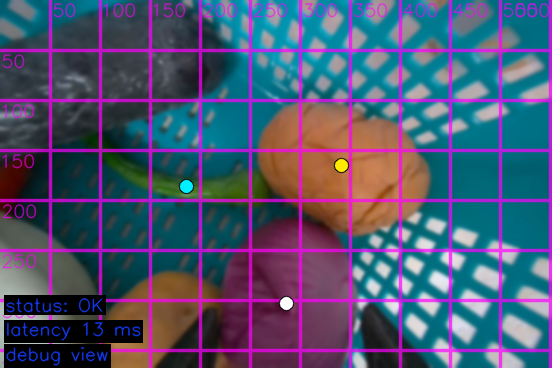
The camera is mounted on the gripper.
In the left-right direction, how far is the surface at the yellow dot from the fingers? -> Right by 0.022 m.
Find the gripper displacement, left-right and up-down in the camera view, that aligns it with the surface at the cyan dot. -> Left by 0.053 m, up by 0.035 m.
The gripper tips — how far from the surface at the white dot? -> Around 0.020 m.
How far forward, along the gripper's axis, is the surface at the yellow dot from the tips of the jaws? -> Around 0.020 m.
